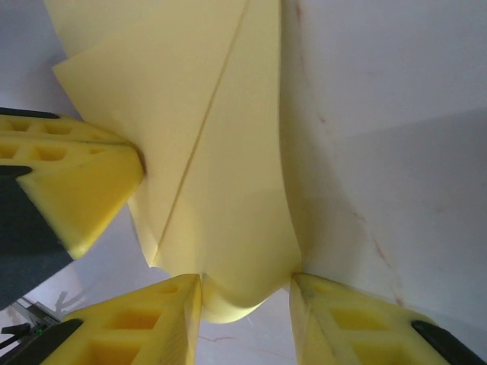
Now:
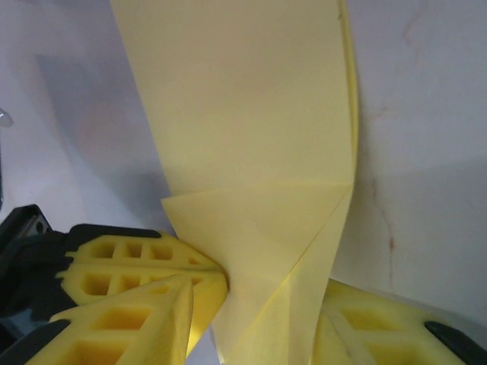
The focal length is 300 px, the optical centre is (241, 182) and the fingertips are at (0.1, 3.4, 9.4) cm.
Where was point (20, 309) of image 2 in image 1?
out of view
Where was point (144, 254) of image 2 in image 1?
[33, 129]
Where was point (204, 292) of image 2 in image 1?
[107, 161]
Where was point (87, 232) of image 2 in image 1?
out of view
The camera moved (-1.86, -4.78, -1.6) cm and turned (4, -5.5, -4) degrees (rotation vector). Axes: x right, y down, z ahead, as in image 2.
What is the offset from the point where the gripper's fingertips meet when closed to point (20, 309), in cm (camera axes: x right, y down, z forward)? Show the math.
In image 1: out of view, so can't triangulate
Estimated depth: about 10.3 cm
Right of the camera = (x - centre x) * depth / focal length = (20 - 241) * 10.3 / 300 = -7.6 cm
Down from the camera = (y - centre y) * depth / focal length = (309 - 182) * 10.3 / 300 = 4.4 cm
From the fingertips = (right, down, depth) - fingertips = (-7.6, 4.4, 10.3) - (0.1, 3.4, 9.4) = (-7.7, 1.0, 0.9) cm
Would closing now pinch that exact spot? no
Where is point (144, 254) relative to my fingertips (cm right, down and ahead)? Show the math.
In image 1: (33, 129)
Lens distortion: small
Without the rotation = (33, 129) rotated by (-4, 5.5, 4) degrees = (78, 140)
Disparity in y = 140 - 254 = -114 px
Pixels from centre = 140 - 182 = -42 px
Depth = (focal length * move down - pixels from centre * move ahead) / disparity = (300 * (-4.78) - (-42) * (-1.6)) / (-114) = (-1434 - 67.2) / (-114) = -1501.2 / (-114) = 13.2 cm
Right of the camera = (x - centre x) * depth / focal length = (144 - 241) * 13.2 / 300 = -4.3 cm
Down from the camera = (y - centre y) * depth / focal length = (254 - 182) * 13.2 / 300 = 3.2 cm
From the fingertips = (right, down, depth) - fingertips = (-4.3, 3.2, 13.2) - (0.1, 3.4, 9.4) = (-4.4, -0.2, 3.8) cm
Would closing now pinch that exact spot? no
